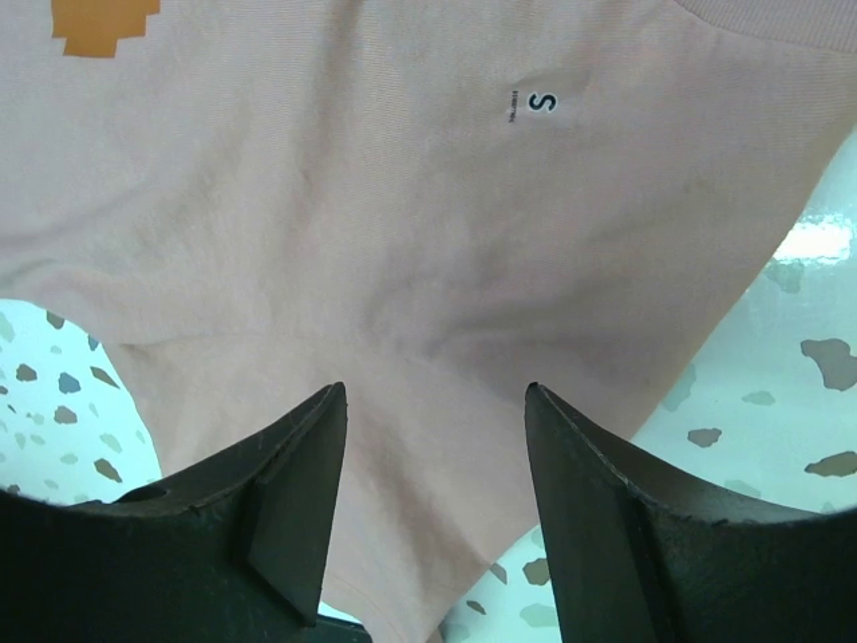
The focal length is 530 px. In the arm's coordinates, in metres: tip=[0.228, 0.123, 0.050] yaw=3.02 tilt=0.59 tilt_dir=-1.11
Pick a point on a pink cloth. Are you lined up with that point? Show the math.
Pink cloth: pixel (402, 201)
Where the gripper would land: (473, 341)
Offset right in the image ≈ -0.024 m
Offset up in the image ≈ 0.047 m
Image right, in the arm's axes = (cos(yaw), sin(yaw)) = (cos(3.02), sin(3.02)) = (-0.993, 0.121)
Image up, in the arm's axes = (-sin(yaw), cos(yaw)) = (-0.121, -0.993)
Move = offset right × image right + offset up × image up = -0.024 × (-0.993, 0.121) + 0.047 × (-0.121, -0.993) = (0.018, -0.050) m
Target = tip + move = (0.228, 0.123) + (0.018, -0.050) = (0.246, 0.073) m
Length of the move = √(0.018² + (-0.050)²) = 0.053 m
Lined up (within 0.02 m)? 0.053 ≥ 0.02, so no
